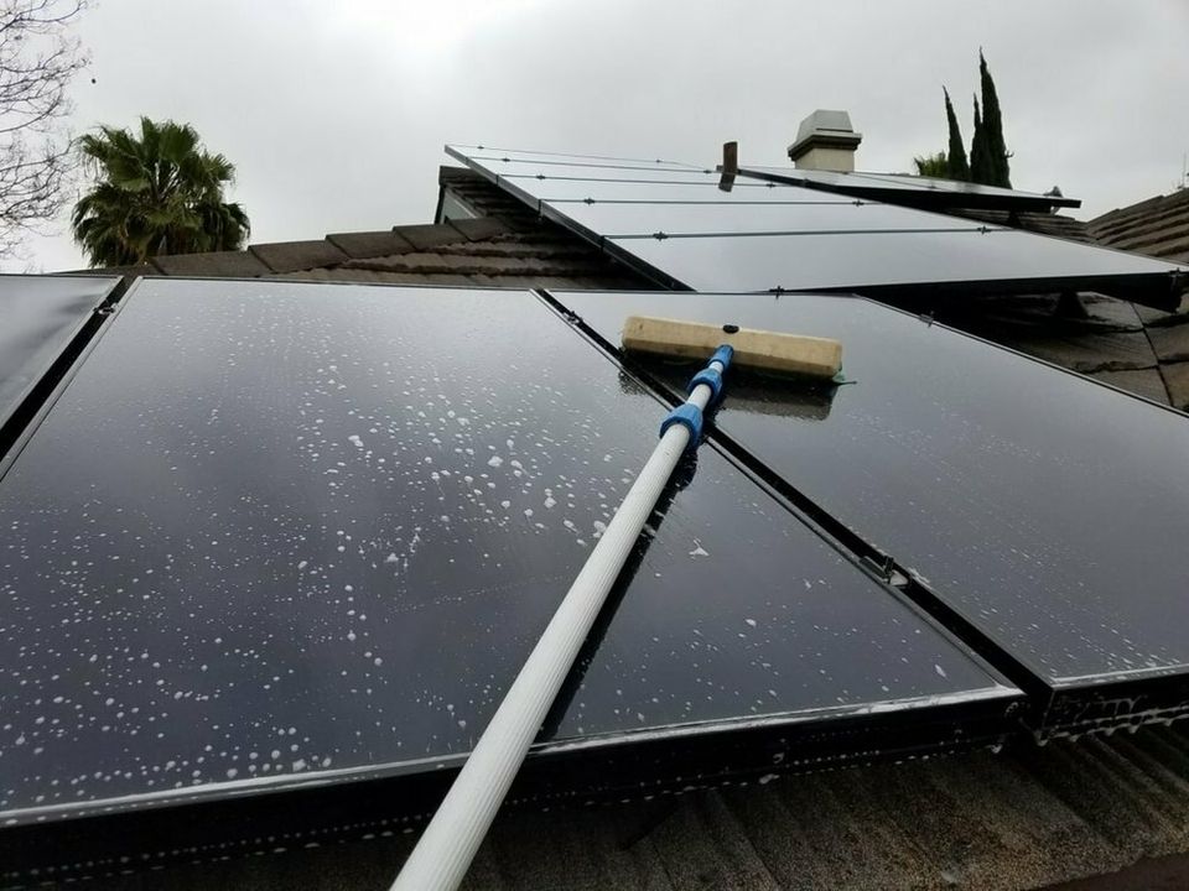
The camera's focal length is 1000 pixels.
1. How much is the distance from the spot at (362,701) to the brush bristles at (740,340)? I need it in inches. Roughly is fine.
23 inches
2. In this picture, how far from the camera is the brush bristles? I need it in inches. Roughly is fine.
45 inches
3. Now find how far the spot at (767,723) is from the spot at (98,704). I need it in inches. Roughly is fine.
20 inches
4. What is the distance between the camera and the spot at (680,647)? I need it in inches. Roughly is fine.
32 inches
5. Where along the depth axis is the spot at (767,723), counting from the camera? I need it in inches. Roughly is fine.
31 inches
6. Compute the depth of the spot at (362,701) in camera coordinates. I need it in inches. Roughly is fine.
30 inches
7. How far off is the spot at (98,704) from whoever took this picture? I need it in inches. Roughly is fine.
30 inches
